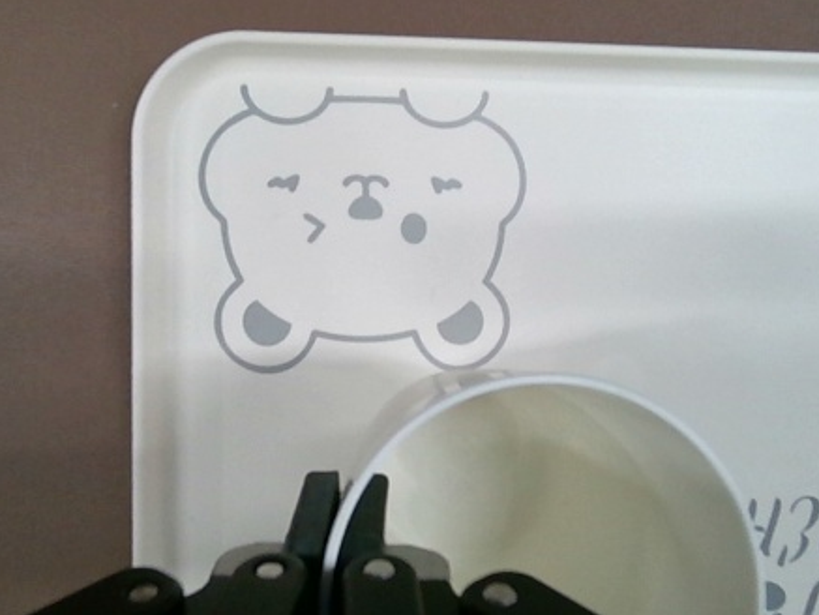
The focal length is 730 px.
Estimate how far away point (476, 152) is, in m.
0.234
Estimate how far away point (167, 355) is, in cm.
22.6
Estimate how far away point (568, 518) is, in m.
0.198
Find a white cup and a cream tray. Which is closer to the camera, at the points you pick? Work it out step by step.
White cup: pixel (570, 531), depth ≈ 19.7 cm
Cream tray: pixel (683, 186), depth ≈ 24.1 cm
Depths: 19.7 < 24.1
Closer: white cup
